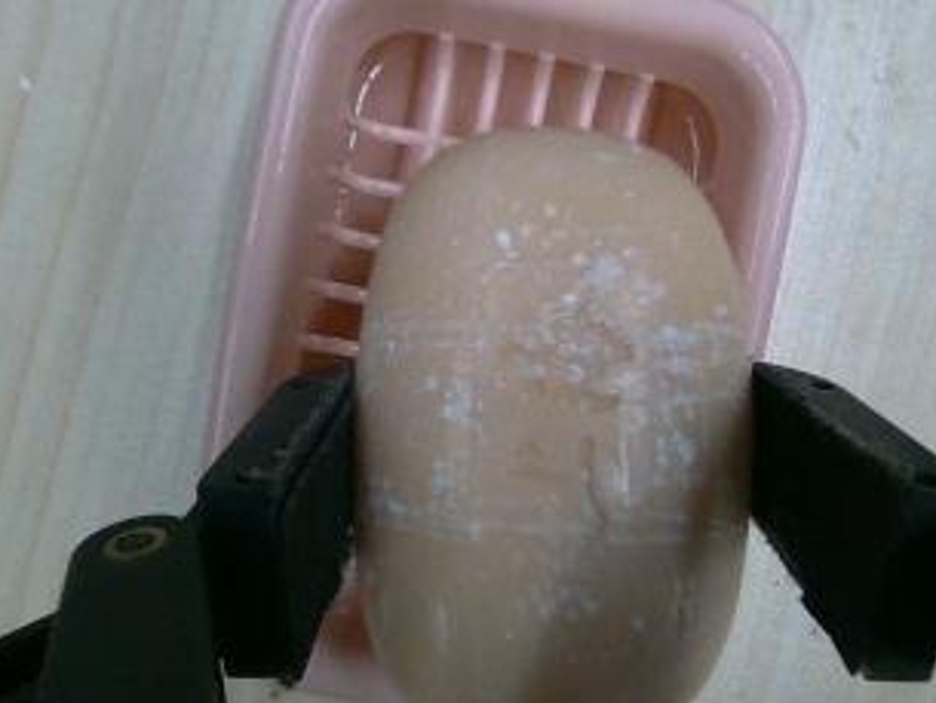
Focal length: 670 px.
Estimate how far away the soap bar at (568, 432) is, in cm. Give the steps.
Physical size: about 4.9 cm
Opposite edges: (357, 432), (747, 432)
Apparent size = 747 - 357 = 390 px
Depth = focal length * physical size / apparent size = 670 * 4.9 / 390 = 8.4 cm
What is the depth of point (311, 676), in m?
0.108
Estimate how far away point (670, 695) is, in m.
0.078
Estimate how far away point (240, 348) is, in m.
0.111
